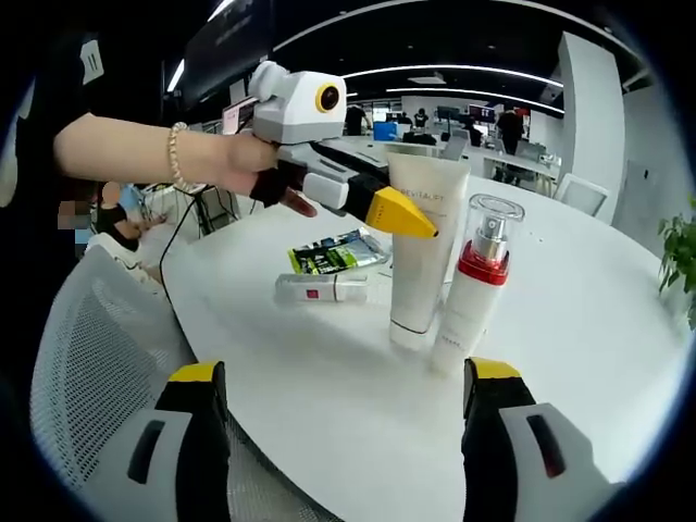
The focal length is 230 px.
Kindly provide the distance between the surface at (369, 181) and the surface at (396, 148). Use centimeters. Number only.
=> 280.4
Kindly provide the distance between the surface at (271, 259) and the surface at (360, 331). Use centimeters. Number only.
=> 23.1
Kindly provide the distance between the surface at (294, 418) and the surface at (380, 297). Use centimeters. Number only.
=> 18.9
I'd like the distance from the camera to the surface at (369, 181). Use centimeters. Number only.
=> 15.5
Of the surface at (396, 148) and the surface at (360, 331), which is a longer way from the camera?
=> surface at (396, 148)
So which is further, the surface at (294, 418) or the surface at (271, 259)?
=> surface at (271, 259)
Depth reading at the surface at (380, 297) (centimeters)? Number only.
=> 30.6
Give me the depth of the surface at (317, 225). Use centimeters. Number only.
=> 51.8
